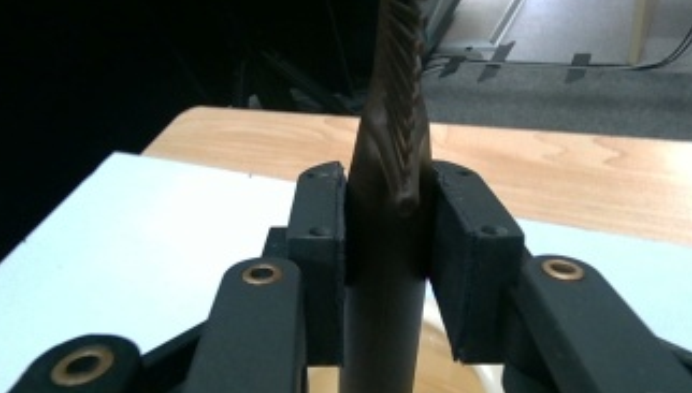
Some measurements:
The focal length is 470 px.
How far away does the spot at 512,5 sit from the point where this was shot? (in inches)
The camera is 69.7 in from the spot at 512,5.
How far away from the viewer does the spot at 321,205 sit? (in inches)
Somewhere near 3.6 in.
in the picture how much farther away the spot at 622,16 is than the spot at 41,282
(in inches)
44.0 in farther.
Which is further off, the spot at 615,286 or the spot at 190,310?
The spot at 190,310, it's more distant.
how far away is the spot at 252,11 from the camera in this shot
(in inches)
About 50.9 in from the camera.
